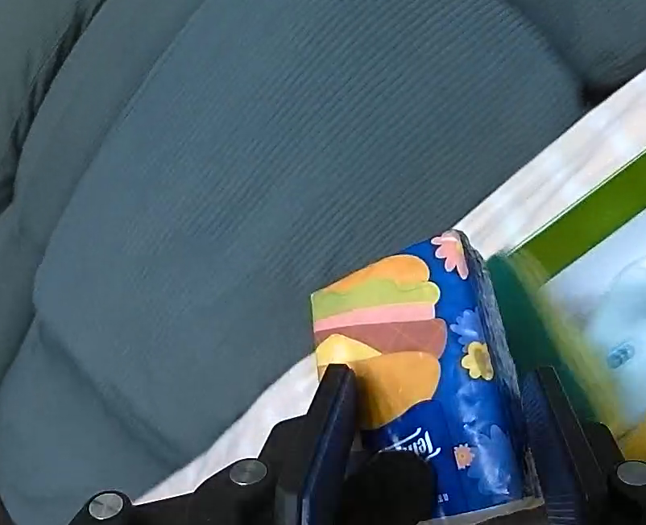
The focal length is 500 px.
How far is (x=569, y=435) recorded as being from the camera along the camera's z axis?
79 millimetres

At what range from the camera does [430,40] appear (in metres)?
0.396

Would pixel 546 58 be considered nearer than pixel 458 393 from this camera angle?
No

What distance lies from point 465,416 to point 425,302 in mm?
29

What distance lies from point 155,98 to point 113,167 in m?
0.092

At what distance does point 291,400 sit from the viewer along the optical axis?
50.1cm

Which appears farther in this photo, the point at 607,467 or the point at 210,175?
the point at 210,175

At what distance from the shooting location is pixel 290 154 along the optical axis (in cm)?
44.2

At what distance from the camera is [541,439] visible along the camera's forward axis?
0.088m

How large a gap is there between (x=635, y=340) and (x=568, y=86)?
0.315m

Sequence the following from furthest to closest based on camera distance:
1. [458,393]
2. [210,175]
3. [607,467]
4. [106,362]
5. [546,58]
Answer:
[106,362], [210,175], [546,58], [458,393], [607,467]

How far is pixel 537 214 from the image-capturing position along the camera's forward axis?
349mm

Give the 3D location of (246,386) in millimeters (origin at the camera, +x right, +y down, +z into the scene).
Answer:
(-93, 141, 564)

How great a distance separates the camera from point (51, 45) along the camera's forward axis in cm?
62.2

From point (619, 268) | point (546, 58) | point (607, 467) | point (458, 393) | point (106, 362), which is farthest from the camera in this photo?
point (106, 362)

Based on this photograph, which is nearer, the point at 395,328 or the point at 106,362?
the point at 395,328

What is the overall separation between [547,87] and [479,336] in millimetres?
376

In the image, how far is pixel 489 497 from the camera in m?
0.093

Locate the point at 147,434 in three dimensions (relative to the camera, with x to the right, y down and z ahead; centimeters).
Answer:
(-25.1, 23.1, 63.1)

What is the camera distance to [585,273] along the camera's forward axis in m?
0.258

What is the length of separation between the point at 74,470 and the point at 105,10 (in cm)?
67.6

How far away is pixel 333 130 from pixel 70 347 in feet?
1.529

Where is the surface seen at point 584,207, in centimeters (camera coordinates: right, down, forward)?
(14.1, -3.0, 24.4)
